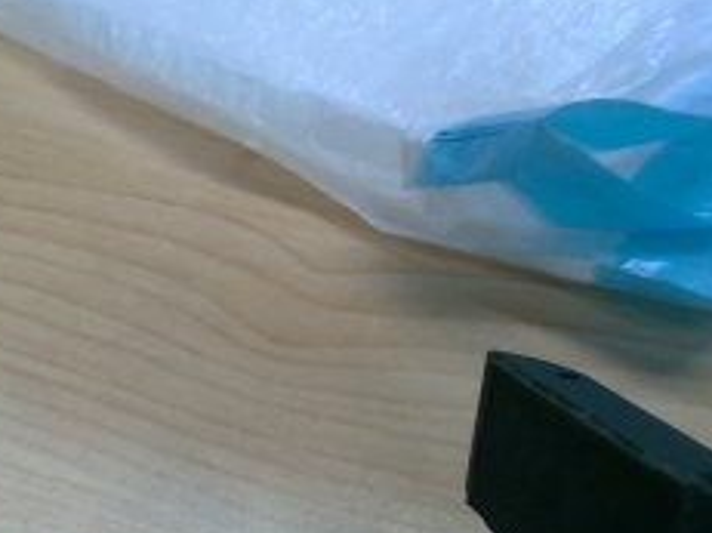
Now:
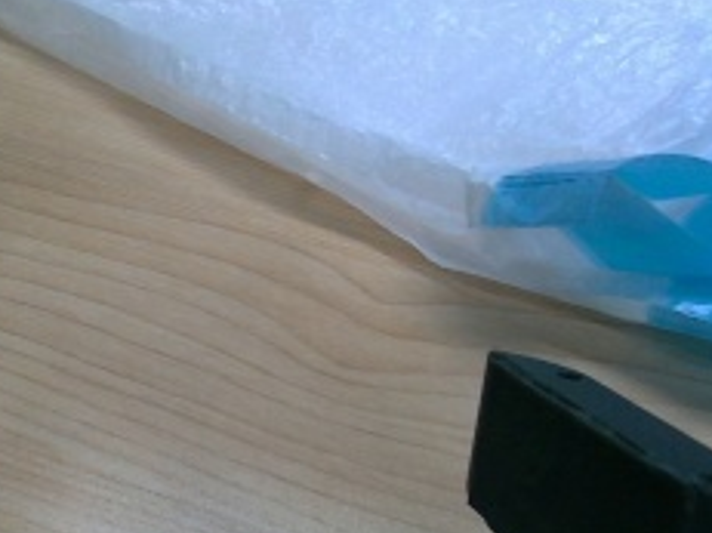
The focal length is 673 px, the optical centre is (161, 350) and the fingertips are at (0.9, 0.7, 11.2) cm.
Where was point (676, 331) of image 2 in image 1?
[624, 290]
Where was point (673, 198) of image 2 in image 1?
[624, 148]
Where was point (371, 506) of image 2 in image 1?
[296, 490]
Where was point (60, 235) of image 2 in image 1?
out of view
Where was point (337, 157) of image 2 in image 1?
[271, 120]
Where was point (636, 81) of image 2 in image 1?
[593, 25]
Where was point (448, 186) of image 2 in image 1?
[384, 145]
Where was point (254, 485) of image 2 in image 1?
[177, 473]
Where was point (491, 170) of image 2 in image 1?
[427, 127]
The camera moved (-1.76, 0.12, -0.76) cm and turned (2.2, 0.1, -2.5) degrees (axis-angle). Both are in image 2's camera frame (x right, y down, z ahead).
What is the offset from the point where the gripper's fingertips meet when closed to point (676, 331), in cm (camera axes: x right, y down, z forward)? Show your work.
Same point in image 1: (624, 290)
Lens distortion: small
Corrected for the turn = (624, 290) rotated by (-2.2, -0.1, 2.5) degrees = (623, 336)
Parallax in x = 623 - 676 = -53 px
Pixels from centre = 623 - 161 = 462 px
Depth = (focal length * move right - pixels from centre * move ahead) / parallax = (673 * (-1.76) - 462 * (-0.76)) / (-53) = (-1184.48 - (-351.12)) / (-53) = -833.36 / (-53) = 15.7 cm
Right of the camera ≈ 12.2 cm
Down from the camera ≈ -0.4 cm
From the fingertips = (right, down, depth) - fingertips = (12.2, -0.4, 15.7) - (0.9, 0.7, 11.2) = (11.3, -1.1, 4.5) cm
Between the fingers? no
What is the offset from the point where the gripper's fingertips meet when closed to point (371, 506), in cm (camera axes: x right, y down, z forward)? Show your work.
Same point in image 1: (296, 490)
Lens distortion: small
Corrected for the turn = (296, 490) rotated by (-2.2, -0.1, 2.5) degrees = (289, 523)
Parallax in x = 289 - 371 = -82 px
Pixels from centre = 289 - 161 = 128 px
Depth = (focal length * move right - pixels from centre * move ahead) / parallax = (673 * (-1.76) - 128 * (-0.76)) / (-82) = (-1184.48 - (-97.28)) / (-82) = -1087.2 / (-82) = 13.3 cm
Right of the camera = (x - centre x) * depth / focal length = (371 - 161) * 13.3 / 673 = 4.2 cm
Down from the camera = (y - centre y) * depth / focal length = (506 - 350) * 13.3 / 673 = 3.1 cm
From the fingertips = (right, down, depth) - fingertips = (4.2, 3.1, 13.3) - (0.9, 0.7, 11.2) = (3.3, 2.4, 2.1) cm
Between the fingers? no
